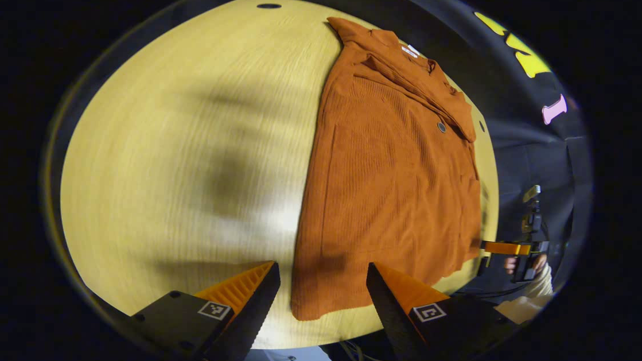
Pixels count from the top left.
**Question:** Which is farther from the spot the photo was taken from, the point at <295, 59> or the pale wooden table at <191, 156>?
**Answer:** point at <295, 59>

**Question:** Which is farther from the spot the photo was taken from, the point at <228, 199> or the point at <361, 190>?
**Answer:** point at <361, 190>

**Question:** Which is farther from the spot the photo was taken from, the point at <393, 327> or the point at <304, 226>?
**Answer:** point at <304, 226>

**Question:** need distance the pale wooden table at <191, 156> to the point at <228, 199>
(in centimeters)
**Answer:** 5.3

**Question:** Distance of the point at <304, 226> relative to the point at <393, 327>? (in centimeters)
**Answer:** 10.9

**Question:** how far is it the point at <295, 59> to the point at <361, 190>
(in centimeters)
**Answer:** 19.2

